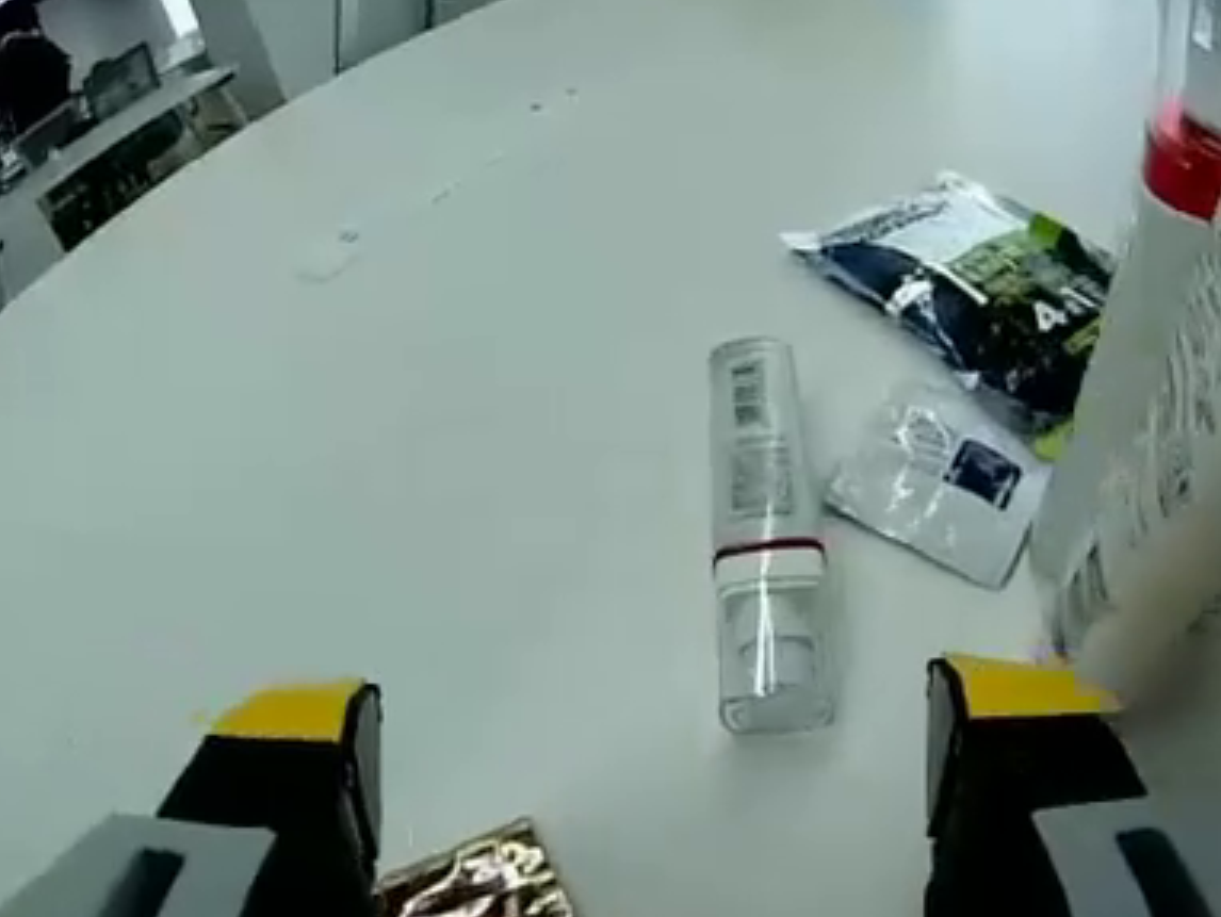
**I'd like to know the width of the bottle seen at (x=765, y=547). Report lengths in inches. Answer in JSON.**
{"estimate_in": 1.0}

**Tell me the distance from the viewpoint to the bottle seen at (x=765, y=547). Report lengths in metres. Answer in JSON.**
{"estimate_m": 0.159}

